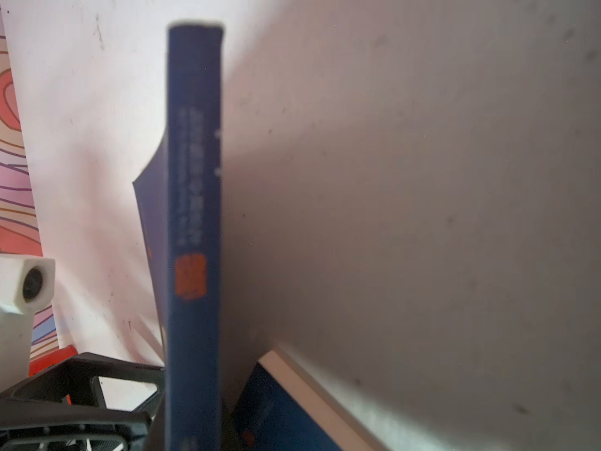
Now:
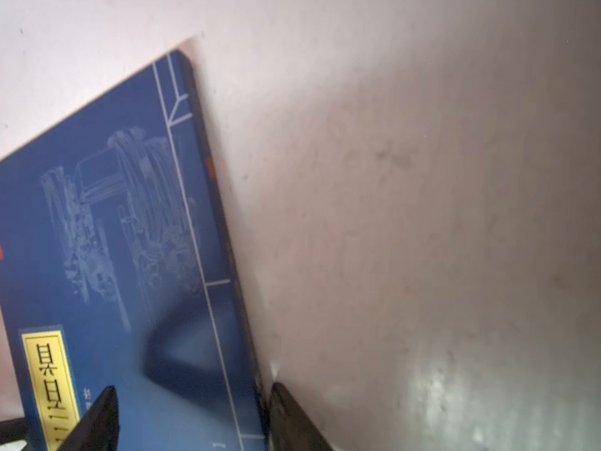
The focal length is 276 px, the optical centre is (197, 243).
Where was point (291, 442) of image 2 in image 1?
on the gripper
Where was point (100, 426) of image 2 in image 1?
on the gripper
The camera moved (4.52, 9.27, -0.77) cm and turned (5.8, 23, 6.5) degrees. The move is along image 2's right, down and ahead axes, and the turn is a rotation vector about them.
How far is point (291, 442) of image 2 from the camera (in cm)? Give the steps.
Same point in image 1: it moves with the camera, so can't triangulate
Estimated depth ≈ 7.3 cm
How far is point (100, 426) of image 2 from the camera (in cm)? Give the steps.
Same point in image 1: it moves with the camera, so can't triangulate
Estimated depth ≈ 7.8 cm
